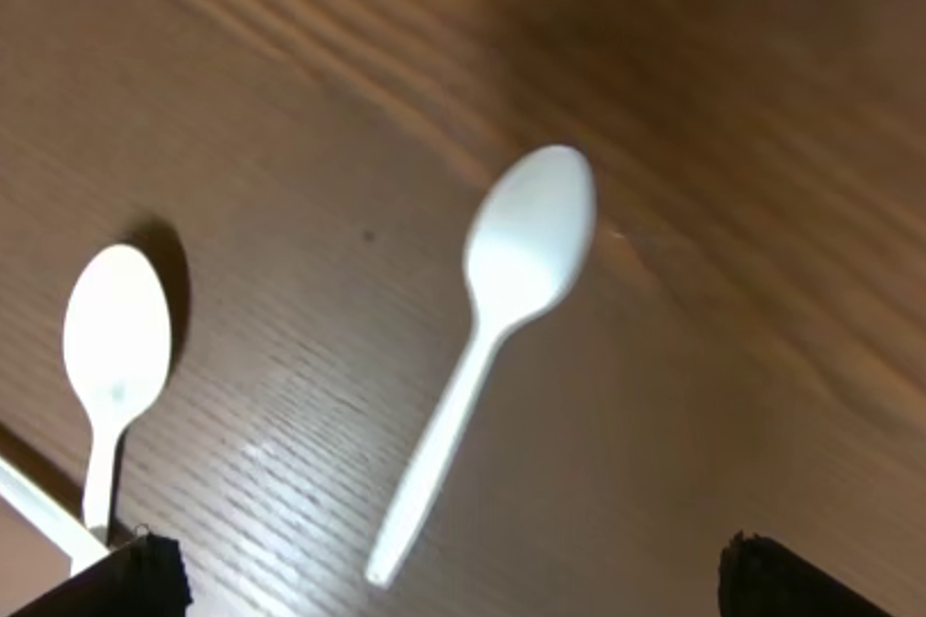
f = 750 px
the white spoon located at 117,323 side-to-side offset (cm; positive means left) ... 11.2
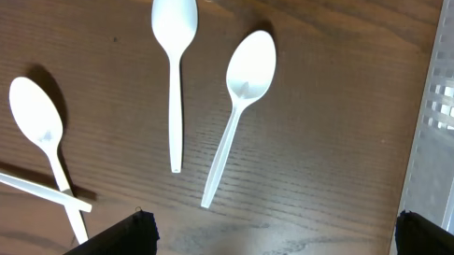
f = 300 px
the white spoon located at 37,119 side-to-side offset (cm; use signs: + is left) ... 20.0
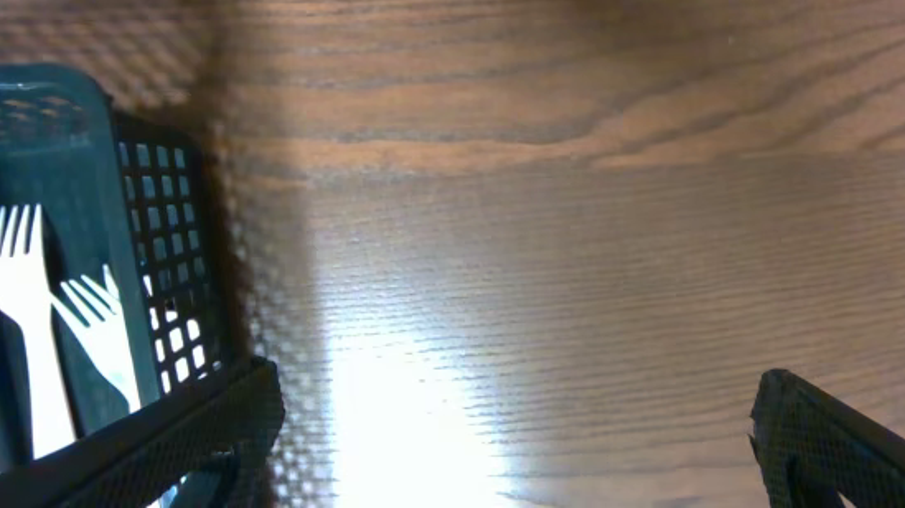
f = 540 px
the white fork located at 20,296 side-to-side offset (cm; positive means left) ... 22.9
